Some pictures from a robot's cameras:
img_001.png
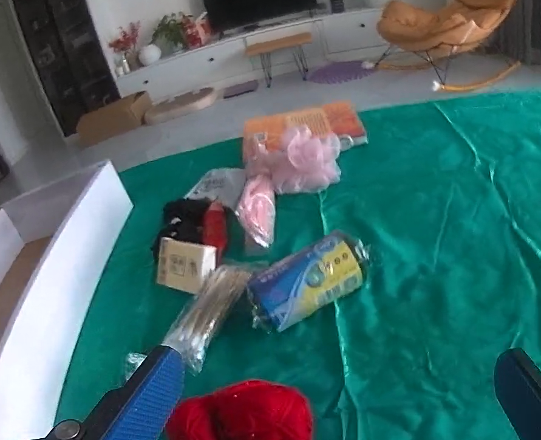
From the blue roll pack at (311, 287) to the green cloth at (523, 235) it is 9.6 inches.
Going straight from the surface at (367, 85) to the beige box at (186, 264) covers 82.0 inches.
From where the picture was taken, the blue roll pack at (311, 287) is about 13.0 inches away.
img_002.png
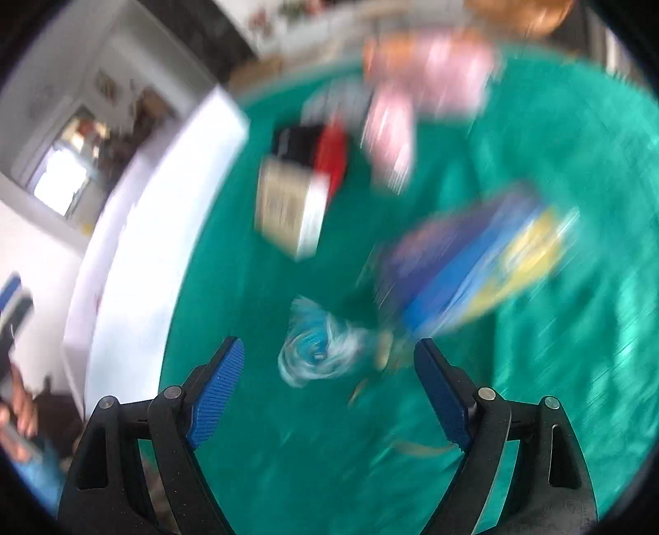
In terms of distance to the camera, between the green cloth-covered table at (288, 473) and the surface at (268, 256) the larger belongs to the surface at (268, 256).
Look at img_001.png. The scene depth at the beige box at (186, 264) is 16.4 inches.
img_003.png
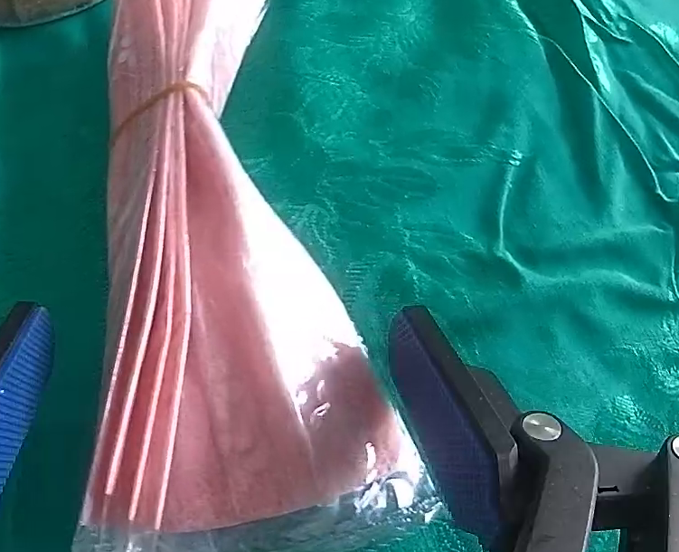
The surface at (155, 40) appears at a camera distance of 5.4 inches.
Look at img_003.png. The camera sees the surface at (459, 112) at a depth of 6.4 inches.
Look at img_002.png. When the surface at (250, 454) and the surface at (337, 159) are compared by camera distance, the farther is the surface at (337, 159).
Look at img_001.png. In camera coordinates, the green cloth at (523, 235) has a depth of 13.6 inches.
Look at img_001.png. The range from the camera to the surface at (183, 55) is 108.7 inches.
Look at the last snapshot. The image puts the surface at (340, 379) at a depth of 4.4 inches.
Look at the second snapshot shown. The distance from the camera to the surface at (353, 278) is 7.9 inches.
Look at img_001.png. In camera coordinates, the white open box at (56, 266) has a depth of 16.5 inches.
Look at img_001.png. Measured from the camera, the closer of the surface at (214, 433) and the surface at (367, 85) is the surface at (214, 433).
